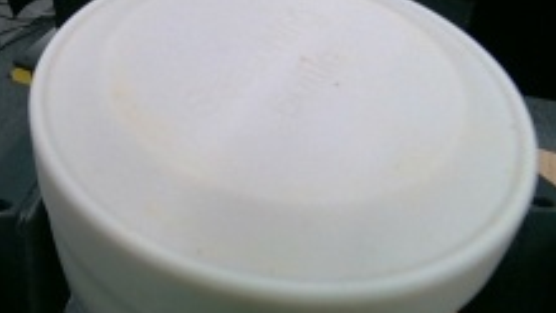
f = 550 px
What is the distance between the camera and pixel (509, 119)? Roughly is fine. 8 cm
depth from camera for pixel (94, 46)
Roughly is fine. 7 cm
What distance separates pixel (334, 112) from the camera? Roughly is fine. 7 cm
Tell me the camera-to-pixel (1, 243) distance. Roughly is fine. 7 cm
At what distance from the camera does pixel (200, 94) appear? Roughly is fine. 7 cm
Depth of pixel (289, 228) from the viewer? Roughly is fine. 6 cm
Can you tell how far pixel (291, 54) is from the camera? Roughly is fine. 8 cm
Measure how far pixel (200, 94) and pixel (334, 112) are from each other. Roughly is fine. 2 cm
